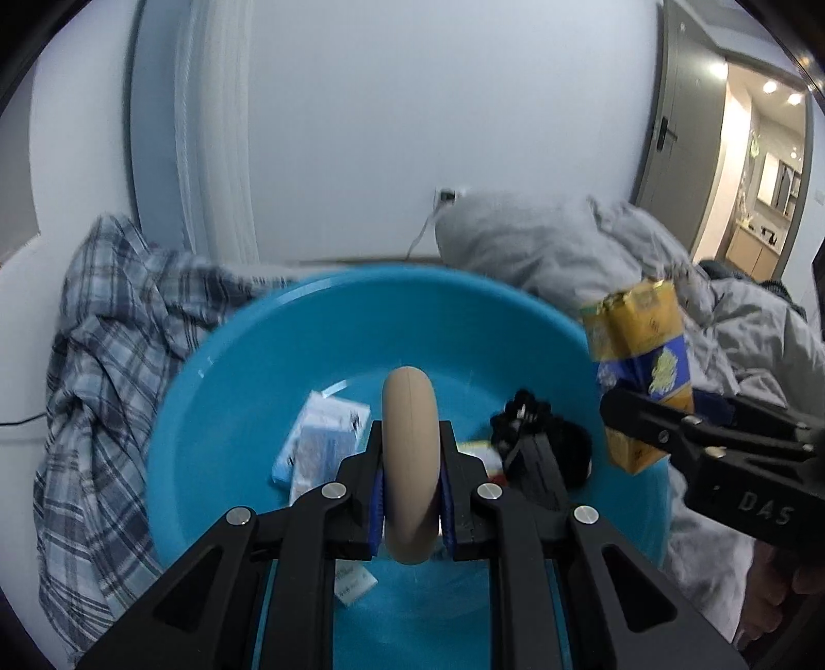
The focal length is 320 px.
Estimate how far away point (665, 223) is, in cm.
137.2
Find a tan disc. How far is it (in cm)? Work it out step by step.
Location: (411, 413)
Edges: (383, 466), (440, 464)
Apparent span = sqrt((440 - 383)^2 + (466 - 464)^2) = 57 px
Physical span: about 1.6 cm
Distance = focal length * physical span / apparent span = 320 * 1.6 / 57 = 9.0 cm
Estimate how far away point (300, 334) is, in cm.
26.3
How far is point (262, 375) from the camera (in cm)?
23.4
